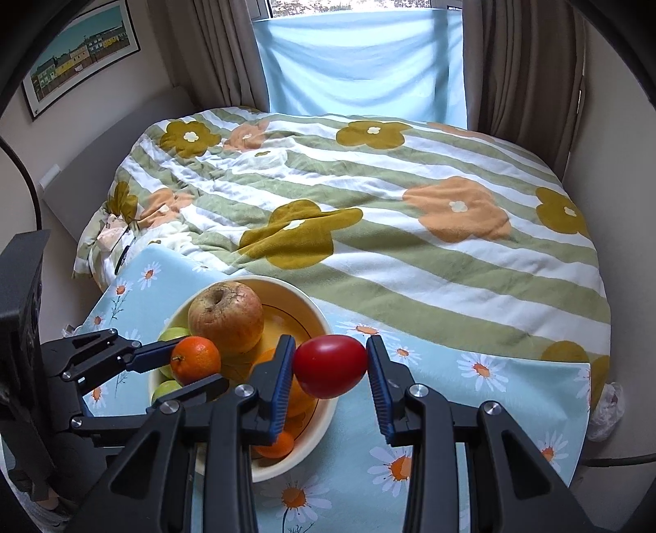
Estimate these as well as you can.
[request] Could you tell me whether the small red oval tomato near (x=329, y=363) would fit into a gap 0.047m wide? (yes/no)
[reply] yes
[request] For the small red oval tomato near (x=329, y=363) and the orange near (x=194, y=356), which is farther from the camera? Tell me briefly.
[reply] The orange is further.
